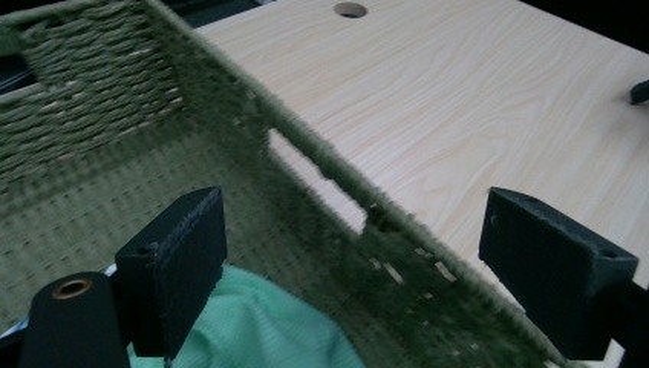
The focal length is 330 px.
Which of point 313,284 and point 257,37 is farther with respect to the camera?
point 257,37

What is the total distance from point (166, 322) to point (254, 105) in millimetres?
135

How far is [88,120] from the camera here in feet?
0.887

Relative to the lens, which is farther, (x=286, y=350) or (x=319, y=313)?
(x=319, y=313)

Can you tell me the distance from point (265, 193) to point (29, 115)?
181 mm

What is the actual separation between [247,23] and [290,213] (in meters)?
0.314

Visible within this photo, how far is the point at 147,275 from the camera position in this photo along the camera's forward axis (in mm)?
64

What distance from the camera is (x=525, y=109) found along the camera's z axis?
1.209ft

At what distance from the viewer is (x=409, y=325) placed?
0.190m

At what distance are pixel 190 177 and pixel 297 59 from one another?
0.202 metres

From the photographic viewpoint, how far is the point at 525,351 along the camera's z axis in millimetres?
119

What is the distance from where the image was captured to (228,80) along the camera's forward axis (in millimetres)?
189

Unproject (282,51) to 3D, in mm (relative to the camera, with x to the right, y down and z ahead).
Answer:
(-52, -162, 405)

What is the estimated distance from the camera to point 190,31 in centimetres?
20.4

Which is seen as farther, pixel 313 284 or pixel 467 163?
pixel 467 163

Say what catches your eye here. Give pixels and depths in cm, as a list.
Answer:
- green cloth (268, 325): 16.8 cm

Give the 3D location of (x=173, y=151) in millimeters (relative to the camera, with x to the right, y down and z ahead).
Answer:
(-134, -29, 294)

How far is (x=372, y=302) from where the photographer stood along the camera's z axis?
214 millimetres
